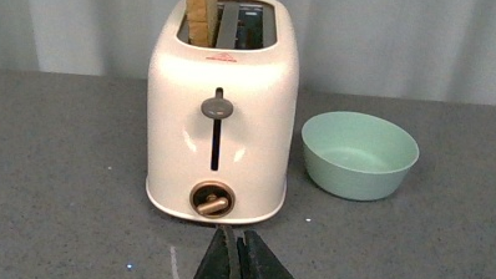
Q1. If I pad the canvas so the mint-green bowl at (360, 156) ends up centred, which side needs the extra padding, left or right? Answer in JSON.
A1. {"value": "right"}

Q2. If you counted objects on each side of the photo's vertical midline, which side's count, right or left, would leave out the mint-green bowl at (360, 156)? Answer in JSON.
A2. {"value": "left"}

